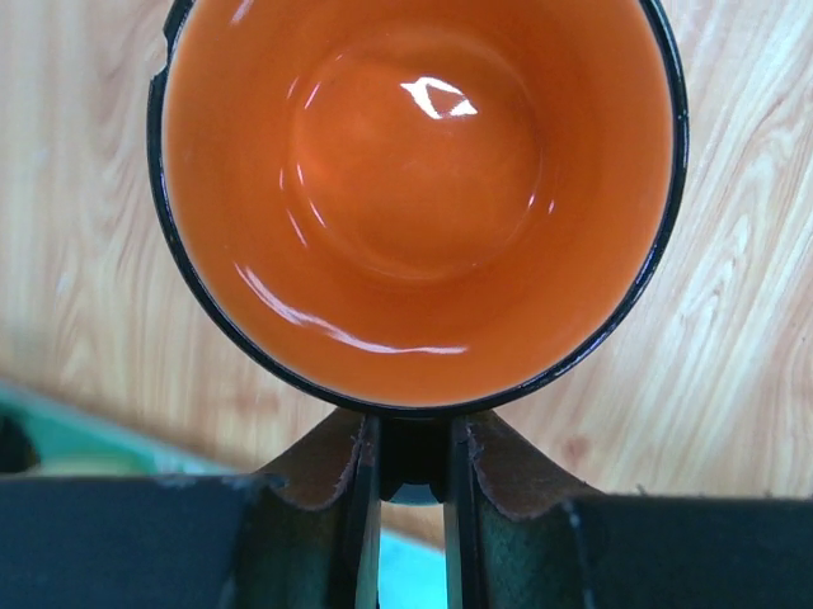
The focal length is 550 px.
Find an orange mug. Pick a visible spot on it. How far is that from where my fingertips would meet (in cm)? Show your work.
Where the fingertips would meet: pixel (416, 374), depth: about 14.9 cm
Orange mug: pixel (417, 152), depth: about 12.3 cm
Ahead = object depth - fingertip depth = 12.3 - 14.9 = -2.6 cm
Right of the fingertips: about 0.0 cm
Down from the fingertips: about -5.3 cm
Total distance = sqrt(ahead^2 + right^2 + down^2) = sqrt((-2.6)^2 + 0.0^2 + (-5.3)^2) = 5.9 cm
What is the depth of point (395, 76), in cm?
12.0
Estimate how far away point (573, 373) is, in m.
0.26
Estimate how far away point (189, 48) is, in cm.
8.8
